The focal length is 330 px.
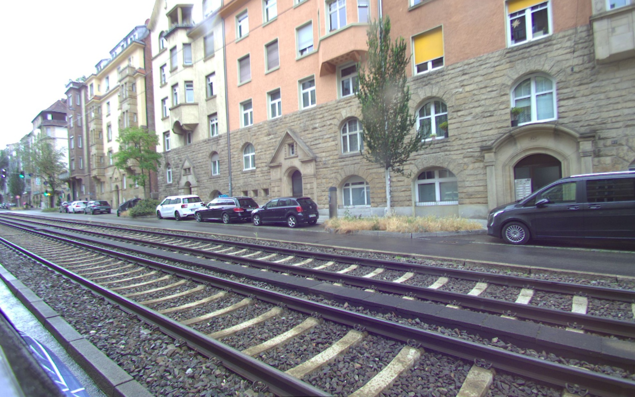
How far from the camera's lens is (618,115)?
11396 mm

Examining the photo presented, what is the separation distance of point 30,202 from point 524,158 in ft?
330

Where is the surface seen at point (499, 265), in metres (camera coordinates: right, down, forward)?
(7.82, 2.77, 13.81)

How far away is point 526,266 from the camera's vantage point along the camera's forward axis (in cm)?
916

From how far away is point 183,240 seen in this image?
1232 cm

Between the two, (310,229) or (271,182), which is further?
(271,182)

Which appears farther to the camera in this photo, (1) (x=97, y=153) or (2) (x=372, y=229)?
(1) (x=97, y=153)

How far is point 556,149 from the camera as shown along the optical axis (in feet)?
41.4

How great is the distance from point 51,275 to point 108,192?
43.4 metres

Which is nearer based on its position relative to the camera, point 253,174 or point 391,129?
point 391,129

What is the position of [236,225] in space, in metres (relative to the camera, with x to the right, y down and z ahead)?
(-4.24, 1.51, 18.49)

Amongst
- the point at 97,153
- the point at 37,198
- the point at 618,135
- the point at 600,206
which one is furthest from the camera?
the point at 37,198

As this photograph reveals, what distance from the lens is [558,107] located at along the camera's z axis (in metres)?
12.5

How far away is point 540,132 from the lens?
12863 millimetres

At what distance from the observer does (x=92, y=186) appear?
50096mm

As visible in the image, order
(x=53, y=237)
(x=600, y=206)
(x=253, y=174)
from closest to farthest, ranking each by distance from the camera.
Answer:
(x=600, y=206) < (x=53, y=237) < (x=253, y=174)

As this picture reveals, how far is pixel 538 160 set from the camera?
13.4 meters

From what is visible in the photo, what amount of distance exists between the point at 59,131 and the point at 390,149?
80.6 m

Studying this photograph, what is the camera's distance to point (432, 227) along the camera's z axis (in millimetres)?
11547

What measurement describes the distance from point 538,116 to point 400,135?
228 inches

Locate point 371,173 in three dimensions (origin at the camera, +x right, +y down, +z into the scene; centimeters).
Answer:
(318, -124, 1782)

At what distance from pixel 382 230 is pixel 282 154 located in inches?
456

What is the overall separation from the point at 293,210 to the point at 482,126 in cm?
907
